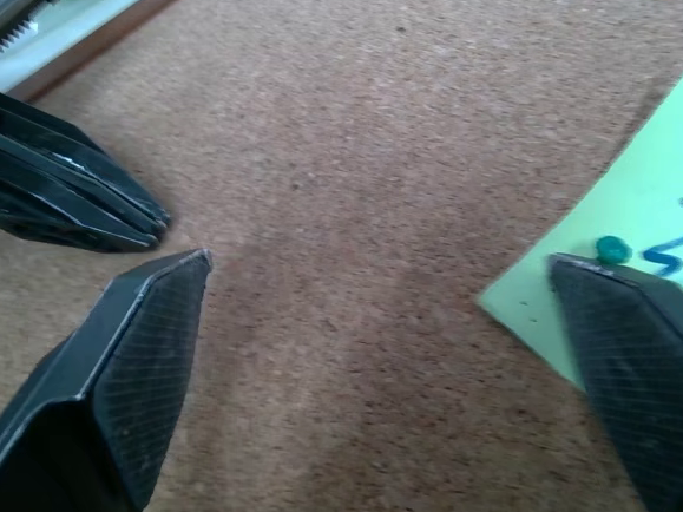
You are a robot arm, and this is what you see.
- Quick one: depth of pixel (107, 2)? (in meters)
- I'd estimate 0.24 m.
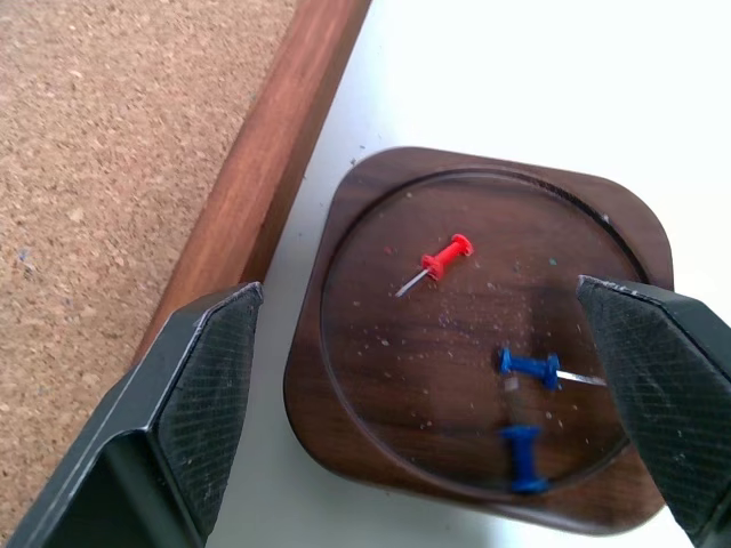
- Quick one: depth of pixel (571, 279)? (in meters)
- I'd estimate 0.12 m.
